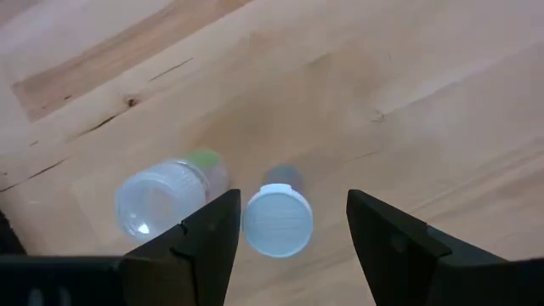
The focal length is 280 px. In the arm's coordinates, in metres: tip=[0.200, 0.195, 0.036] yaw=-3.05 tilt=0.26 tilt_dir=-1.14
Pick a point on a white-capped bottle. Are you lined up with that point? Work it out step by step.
White-capped bottle: pixel (278, 223)
Spot straight below the gripper: (299, 203)
Gap right in the image ≈ -0.008 m
Gap up in the image ≈ -0.006 m
Image right, in the arm's axes = (cos(yaw), sin(yaw)) = (cos(-3.05), sin(-3.05)) = (-0.996, -0.091)
Image up, in the arm's axes = (-sin(yaw), cos(yaw)) = (0.091, -0.996)
Move = gap right × image right + gap up × image up = -0.008 × (-0.996, -0.091) + (-0.006) × (0.091, -0.996) = (0.007, 0.007) m
Target = tip + move = (0.200, 0.195) + (0.007, 0.007) = (0.207, 0.202) m
Length of the move = √(0.007² + 0.007²) = 0.010 m
Lined up (within 0.02 m)? 0.010 < 0.02, so yes
